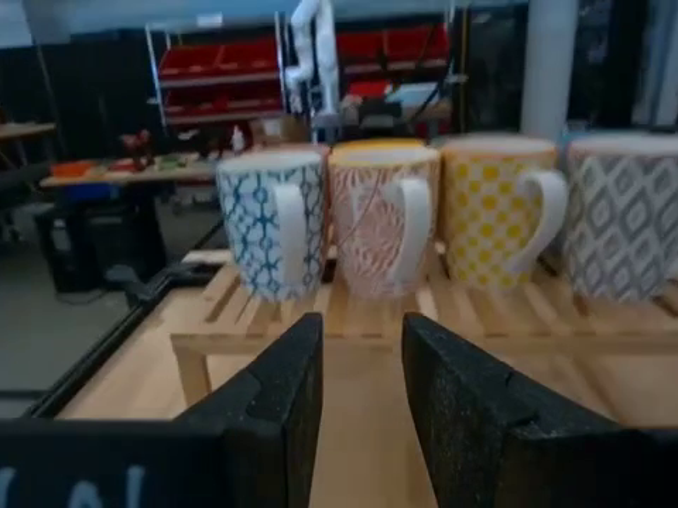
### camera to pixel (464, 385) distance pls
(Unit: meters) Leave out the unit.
0.071

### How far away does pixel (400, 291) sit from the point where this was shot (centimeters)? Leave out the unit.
35.1

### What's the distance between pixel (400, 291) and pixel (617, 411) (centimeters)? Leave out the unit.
28.3

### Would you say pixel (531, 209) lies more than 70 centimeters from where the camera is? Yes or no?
No.

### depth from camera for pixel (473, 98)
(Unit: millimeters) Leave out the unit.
5205

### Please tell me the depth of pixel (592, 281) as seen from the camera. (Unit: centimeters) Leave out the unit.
33.2

